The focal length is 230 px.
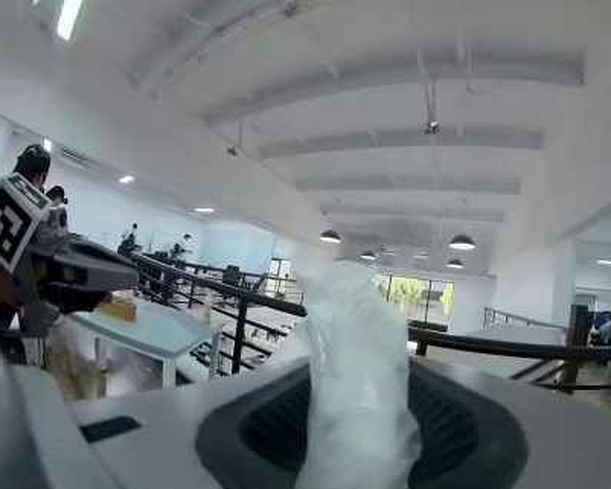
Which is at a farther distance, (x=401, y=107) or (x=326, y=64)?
(x=401, y=107)

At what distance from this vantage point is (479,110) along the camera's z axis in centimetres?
212.8

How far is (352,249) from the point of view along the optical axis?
713.1 centimetres

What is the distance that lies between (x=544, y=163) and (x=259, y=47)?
13.568ft

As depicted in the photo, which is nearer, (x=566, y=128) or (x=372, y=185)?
(x=566, y=128)

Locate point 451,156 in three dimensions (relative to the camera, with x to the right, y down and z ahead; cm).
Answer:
(244.3, -154.7, 323.4)

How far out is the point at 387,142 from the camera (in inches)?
133.24

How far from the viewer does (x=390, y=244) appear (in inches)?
271.93

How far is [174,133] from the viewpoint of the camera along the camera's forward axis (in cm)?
381.9

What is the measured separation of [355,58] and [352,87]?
13.14 inches

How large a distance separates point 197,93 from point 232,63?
102.9cm

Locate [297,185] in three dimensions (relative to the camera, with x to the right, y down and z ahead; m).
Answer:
(-0.222, -1.485, 5.774)

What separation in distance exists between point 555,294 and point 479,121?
2.755m

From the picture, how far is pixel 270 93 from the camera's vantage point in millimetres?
2999

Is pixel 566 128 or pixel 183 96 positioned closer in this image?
pixel 566 128

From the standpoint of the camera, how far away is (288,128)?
385.5 centimetres

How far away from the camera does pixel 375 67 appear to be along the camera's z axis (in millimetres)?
2120
